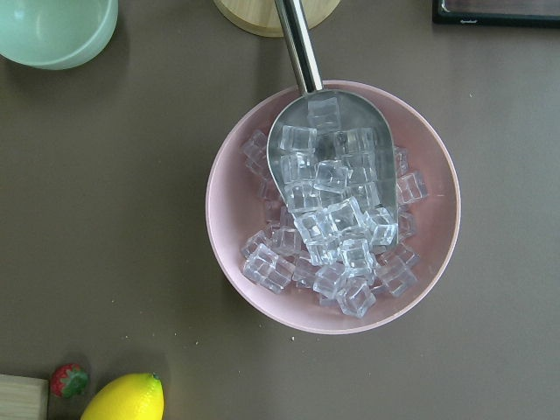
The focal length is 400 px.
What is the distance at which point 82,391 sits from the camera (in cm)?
41.1

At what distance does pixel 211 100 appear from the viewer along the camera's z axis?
421mm

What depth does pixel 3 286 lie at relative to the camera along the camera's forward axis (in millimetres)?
423

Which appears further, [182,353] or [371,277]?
[182,353]

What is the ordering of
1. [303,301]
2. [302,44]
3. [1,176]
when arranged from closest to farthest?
[302,44]
[303,301]
[1,176]

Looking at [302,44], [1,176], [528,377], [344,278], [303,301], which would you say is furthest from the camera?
[1,176]

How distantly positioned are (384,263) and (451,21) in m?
0.260

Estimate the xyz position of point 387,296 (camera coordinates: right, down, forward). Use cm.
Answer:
(8.8, 7.2, 33.5)

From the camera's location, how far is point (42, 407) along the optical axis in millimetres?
406

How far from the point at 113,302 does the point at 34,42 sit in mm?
279

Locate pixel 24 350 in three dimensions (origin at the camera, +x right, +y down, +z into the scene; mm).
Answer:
(-267, 148, 420)

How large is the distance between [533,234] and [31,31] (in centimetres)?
55.0

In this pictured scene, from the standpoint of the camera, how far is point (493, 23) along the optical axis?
0.406 meters

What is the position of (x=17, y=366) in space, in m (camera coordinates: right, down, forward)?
(-0.274, 0.164, 0.419)

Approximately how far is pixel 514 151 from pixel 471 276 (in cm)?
13.3

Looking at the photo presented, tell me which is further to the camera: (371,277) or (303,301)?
(303,301)

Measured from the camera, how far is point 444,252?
0.317m

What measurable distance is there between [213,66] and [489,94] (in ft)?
0.931

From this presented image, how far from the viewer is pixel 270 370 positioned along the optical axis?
0.409m

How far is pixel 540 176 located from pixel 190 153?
1.166ft

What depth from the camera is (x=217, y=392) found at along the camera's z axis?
1.347 ft

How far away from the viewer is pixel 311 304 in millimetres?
356

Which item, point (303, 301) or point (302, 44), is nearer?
point (302, 44)
